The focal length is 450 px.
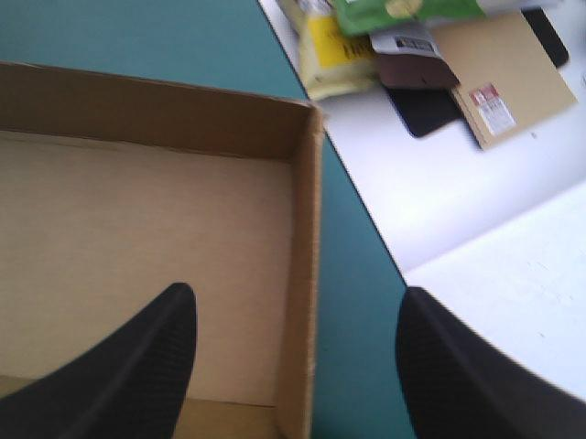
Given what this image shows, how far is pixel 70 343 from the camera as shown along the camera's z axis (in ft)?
1.059

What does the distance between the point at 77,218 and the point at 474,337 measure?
31.5cm

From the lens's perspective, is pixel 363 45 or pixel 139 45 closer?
pixel 139 45

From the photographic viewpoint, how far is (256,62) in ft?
1.196

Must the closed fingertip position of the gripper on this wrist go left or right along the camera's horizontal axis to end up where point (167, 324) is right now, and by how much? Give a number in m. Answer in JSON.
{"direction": "left", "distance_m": 0.028}

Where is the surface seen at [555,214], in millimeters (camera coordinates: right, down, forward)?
(271, 17, 470)

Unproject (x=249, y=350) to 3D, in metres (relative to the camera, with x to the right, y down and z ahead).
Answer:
(-0.029, 0.106, 0.316)

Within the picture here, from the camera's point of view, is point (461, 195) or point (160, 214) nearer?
point (160, 214)

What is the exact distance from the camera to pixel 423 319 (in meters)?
0.100

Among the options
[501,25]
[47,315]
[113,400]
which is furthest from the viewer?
[501,25]

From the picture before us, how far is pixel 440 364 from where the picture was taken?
3.61 inches

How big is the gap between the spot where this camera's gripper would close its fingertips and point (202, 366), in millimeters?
217

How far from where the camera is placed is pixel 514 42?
0.540 m

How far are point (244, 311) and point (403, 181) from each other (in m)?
0.258

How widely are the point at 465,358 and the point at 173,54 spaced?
337 mm

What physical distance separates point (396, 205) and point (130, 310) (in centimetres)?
29.7

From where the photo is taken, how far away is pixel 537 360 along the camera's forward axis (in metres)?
0.437

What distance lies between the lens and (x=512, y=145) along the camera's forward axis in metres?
0.517

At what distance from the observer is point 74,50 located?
35.6 cm

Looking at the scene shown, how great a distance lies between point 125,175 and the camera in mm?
344

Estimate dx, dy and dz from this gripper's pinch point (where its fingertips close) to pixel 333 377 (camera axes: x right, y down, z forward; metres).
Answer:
(0.025, 0.080, 0.162)

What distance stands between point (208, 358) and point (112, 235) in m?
0.115

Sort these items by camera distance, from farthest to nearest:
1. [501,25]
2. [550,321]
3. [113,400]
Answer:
[501,25] → [550,321] → [113,400]

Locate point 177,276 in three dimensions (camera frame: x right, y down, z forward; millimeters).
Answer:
(-83, 57, 328)

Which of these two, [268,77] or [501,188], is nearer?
[268,77]

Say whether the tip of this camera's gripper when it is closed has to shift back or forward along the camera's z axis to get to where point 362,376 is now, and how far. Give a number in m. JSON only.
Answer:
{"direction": "forward", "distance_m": 0.164}

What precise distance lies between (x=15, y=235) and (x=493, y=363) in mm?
349
